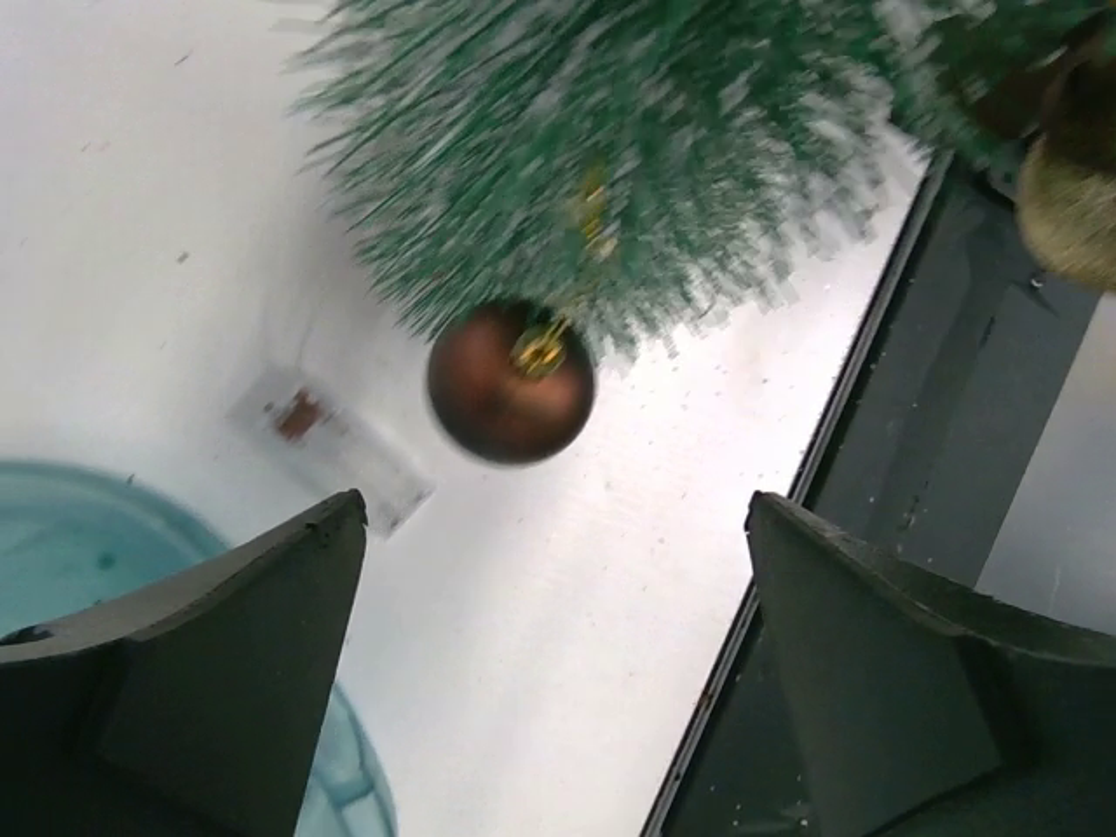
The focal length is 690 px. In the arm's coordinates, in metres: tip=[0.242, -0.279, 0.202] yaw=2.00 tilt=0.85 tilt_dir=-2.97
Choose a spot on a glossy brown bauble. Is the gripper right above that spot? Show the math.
Glossy brown bauble: pixel (510, 417)
Going straight down, the gripper lands at: (454, 437)
Gap right in the image ≈ -0.004 m
Gap up in the image ≈ 0.018 m
Image right, in the arm's axes = (cos(yaw), sin(yaw)) = (cos(2.00), sin(2.00)) = (-0.416, 0.909)
Image up, in the arm's axes = (-sin(yaw), cos(yaw)) = (-0.909, -0.416)
Move = gap right * image right + gap up * image up = -0.004 * (-0.416, 0.909) + 0.018 * (-0.909, -0.416) = (-0.015, -0.011) m
Goal = tip + move = (0.242, -0.279) + (-0.015, -0.011) = (0.227, -0.290) m
Distance to move = sqrt((-0.015)^2 + (-0.011)^2) = 0.019 m
Lined up (within 0.02 m)? 0.019 < 0.02, so yes
